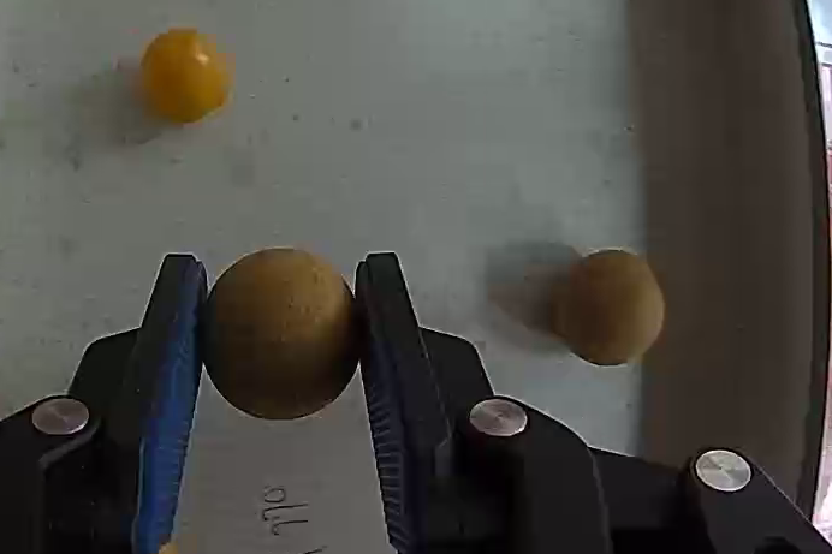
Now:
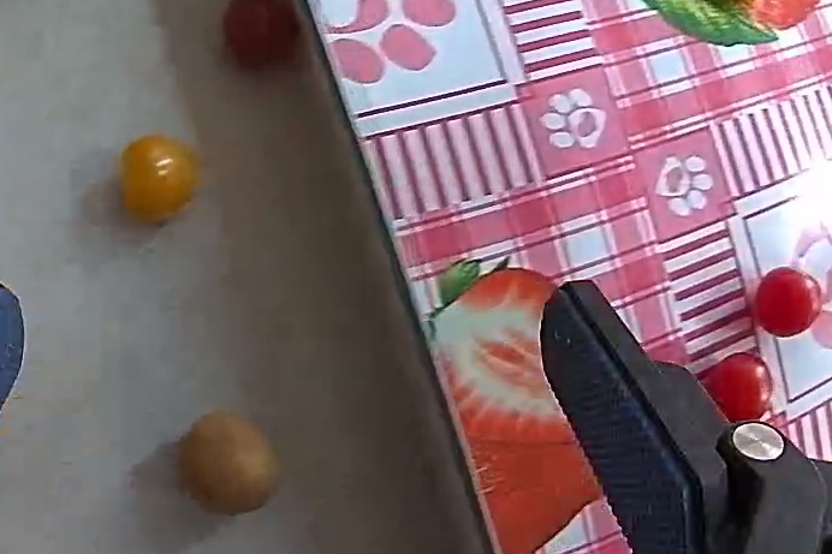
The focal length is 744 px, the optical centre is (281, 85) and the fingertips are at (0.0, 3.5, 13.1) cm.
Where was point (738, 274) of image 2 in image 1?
out of view
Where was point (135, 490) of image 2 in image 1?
[486, 317]
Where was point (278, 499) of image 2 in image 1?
[638, 360]
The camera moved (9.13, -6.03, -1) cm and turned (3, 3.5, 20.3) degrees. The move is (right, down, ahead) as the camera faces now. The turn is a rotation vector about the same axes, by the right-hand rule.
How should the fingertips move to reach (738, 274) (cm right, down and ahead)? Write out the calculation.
In image 1: out of view, so can't triangulate
Depth by eye ≈ 18.8 cm
Right of the camera ≈ 13.7 cm
Down from the camera ≈ 5.7 cm
From the fingertips = (right, down, depth) - fingertips = (13.7, 5.7, 18.8) - (0.0, 3.5, 13.1) = (13.7, 2.2, 5.7) cm
If I closed now, would that point be between the fingertips? no
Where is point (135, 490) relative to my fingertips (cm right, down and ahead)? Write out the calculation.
In image 1: (486, 317)
Lens distortion: too large to triangulate
Depth by eye ≈ 17.1 cm
Right of the camera ≈ -3.8 cm
Down from the camera ≈ 10.6 cm
From the fingertips = (right, down, depth) - fingertips = (-3.8, 10.6, 17.1) - (0.0, 3.5, 13.1) = (-3.8, 7.1, 4.0) cm
If I closed now, would that point be between the fingertips? no
